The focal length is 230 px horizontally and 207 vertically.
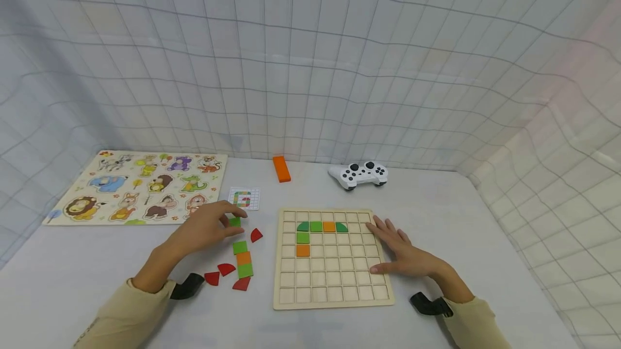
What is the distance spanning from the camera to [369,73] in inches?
18.24

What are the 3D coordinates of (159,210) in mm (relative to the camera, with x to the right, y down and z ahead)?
(-335, 82, 483)

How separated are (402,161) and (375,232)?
10.62 inches

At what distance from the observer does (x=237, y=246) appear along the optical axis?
1.520 ft

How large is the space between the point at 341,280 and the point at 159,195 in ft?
1.42

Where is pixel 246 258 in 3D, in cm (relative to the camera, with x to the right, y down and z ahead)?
(-14.3, 17.9, 44.7)

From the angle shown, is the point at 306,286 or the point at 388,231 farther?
the point at 388,231

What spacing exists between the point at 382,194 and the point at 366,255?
192 millimetres

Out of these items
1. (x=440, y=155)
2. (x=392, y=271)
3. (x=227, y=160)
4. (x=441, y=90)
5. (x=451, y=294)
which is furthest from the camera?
(x=440, y=155)

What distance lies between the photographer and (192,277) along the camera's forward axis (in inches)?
14.89

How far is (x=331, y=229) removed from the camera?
515mm

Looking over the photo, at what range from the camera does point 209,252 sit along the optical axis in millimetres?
440

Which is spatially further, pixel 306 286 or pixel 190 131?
pixel 190 131

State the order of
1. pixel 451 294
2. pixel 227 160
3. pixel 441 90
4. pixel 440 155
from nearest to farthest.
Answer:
pixel 451 294 → pixel 441 90 → pixel 227 160 → pixel 440 155

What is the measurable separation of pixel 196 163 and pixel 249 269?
12.71 inches

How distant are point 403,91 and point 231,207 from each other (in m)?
0.45

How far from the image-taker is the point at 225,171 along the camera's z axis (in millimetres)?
583

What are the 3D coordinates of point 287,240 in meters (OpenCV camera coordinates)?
(-0.069, 0.150, 0.481)

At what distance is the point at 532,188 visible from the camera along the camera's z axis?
508 millimetres

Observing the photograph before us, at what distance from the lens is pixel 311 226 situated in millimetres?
513

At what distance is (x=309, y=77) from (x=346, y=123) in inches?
5.92

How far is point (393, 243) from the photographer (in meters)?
0.47
